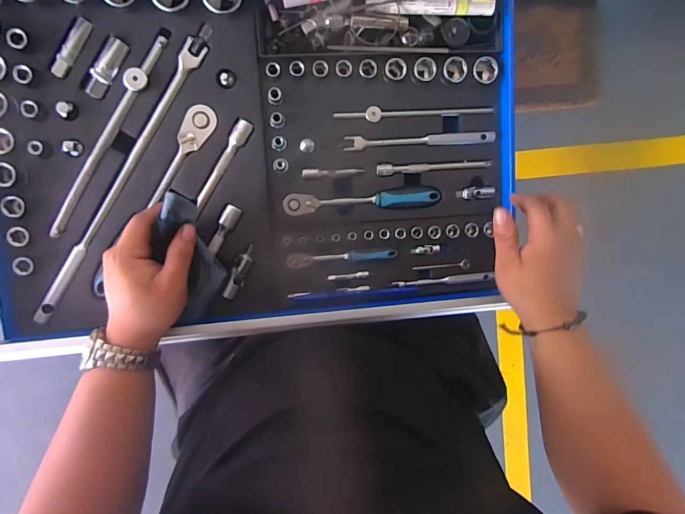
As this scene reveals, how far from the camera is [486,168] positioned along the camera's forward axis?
461mm

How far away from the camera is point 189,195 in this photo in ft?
1.390

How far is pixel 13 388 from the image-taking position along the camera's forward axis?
139.0cm

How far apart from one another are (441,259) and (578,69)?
127.6 cm

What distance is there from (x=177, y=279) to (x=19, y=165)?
220 mm

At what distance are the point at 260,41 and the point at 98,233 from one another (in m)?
0.283

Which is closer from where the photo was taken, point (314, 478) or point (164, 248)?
point (164, 248)

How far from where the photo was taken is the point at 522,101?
1.337 m

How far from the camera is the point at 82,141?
15.79 inches

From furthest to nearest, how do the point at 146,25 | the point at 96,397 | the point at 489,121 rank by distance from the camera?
the point at 489,121 → the point at 146,25 → the point at 96,397

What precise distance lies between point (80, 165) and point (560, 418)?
0.589 meters

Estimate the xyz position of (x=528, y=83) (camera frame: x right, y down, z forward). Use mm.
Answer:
(654, -610, 1299)

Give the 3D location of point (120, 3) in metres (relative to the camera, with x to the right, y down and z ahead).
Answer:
(-0.234, -0.267, 0.388)

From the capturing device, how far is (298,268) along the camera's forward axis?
1.457 feet

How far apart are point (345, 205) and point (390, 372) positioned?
0.688 ft

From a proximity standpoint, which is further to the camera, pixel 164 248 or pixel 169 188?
pixel 169 188

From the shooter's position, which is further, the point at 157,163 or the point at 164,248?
the point at 157,163

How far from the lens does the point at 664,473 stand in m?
0.342

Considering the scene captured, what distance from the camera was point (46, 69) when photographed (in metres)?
0.384

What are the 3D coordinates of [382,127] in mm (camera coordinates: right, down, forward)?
(48, -153, 436)

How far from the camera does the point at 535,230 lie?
1.252 ft

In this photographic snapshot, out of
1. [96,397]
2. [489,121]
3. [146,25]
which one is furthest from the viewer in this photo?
[489,121]

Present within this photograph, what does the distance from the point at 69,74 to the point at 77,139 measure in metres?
0.067
